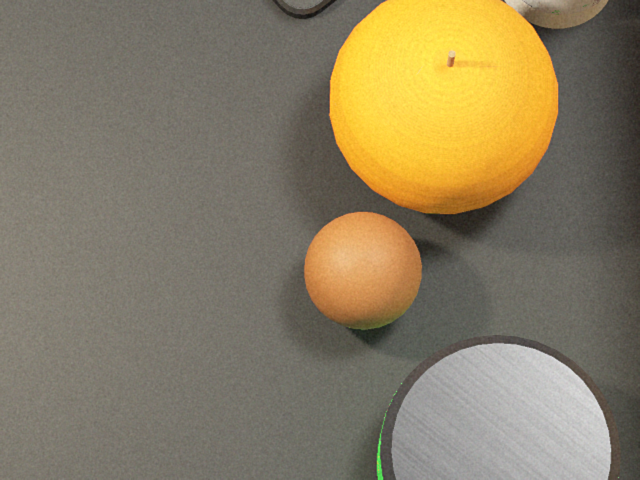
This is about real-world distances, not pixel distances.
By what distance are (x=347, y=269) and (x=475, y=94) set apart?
0.08 m

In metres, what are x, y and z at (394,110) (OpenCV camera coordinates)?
(0.026, -0.045, 0.831)

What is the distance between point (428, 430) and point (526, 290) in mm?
80

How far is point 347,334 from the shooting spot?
882mm

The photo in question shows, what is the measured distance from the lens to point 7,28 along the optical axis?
913 mm

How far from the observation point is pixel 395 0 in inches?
33.63

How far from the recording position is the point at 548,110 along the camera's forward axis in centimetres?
84.8

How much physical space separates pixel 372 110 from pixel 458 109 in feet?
0.10

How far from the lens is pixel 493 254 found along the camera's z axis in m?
0.89

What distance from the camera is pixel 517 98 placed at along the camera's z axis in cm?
83.4

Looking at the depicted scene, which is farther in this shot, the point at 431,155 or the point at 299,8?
the point at 299,8

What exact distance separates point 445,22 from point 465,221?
91mm

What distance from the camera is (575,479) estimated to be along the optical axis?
32.77 inches

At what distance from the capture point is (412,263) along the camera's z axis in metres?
0.85

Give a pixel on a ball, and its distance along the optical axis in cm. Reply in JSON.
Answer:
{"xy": [362, 270], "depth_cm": 84.5}

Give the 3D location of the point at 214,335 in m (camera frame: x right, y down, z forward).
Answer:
(-0.039, 0.035, 0.881)

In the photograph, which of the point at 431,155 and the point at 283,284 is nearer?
the point at 431,155
